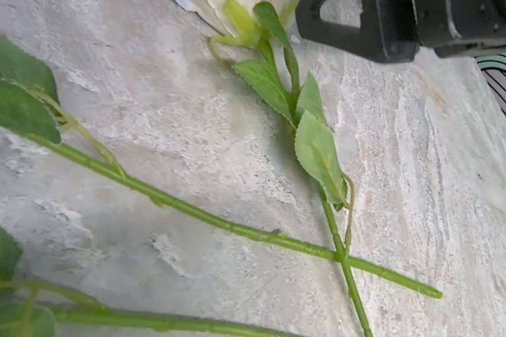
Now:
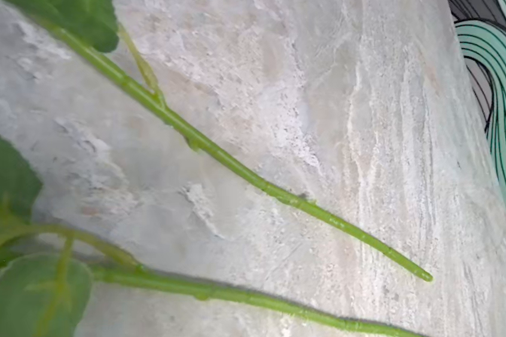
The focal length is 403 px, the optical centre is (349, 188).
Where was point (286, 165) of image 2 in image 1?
[257, 207]
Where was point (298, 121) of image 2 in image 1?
[270, 166]
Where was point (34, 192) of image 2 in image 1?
[16, 258]
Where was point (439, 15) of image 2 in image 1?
hidden
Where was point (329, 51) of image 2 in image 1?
hidden
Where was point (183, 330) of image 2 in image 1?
out of view
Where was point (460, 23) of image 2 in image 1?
hidden
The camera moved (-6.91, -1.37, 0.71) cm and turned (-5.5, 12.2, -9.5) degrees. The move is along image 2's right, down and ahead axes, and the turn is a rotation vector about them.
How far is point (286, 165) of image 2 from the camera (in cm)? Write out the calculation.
In image 1: (257, 207)
Lens distortion: small
Without the rotation = (257, 207) rotated by (5.5, -12.2, 9.5) degrees = (162, 144)
Shift in x = 162 - 286 = -124 px
Pixels from centre = 162 - 349 = -187 px
Depth = (focal length * move right - pixels from centre * move ahead) / shift = (403 * (-6.91) - (-187) * 0.71) / (-124) = (-2784.73 - (-132.77)) / (-124) = -2651.96 / (-124) = 21.4 cm
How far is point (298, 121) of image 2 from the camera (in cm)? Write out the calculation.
In image 1: (270, 166)
Lens distortion: small
Without the rotation = (270, 166) rotated by (5.5, -12.2, 9.5) degrees = (183, 103)
Shift in x = 183 - 298 = -115 px
Pixels from centre = 183 - 349 = -166 px
Depth = (focal length * move right - pixels from centre * move ahead) / shift = (403 * (-6.91) - (-166) * 0.71) / (-115) = (-2784.73 - (-117.86)) / (-115) = -2666.87 / (-115) = 23.2 cm
